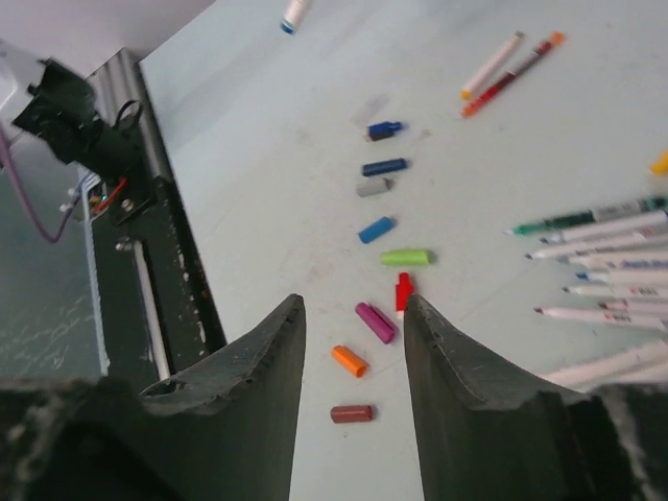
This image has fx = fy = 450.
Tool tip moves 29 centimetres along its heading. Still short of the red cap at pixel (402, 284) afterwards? No.
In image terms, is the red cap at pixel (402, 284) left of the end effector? No.
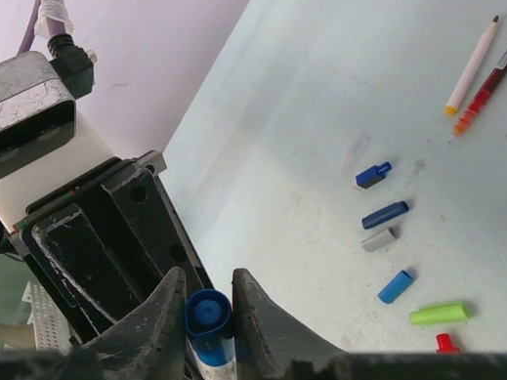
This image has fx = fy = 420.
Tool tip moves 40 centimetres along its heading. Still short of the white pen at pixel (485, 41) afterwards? No.
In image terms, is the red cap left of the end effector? No.
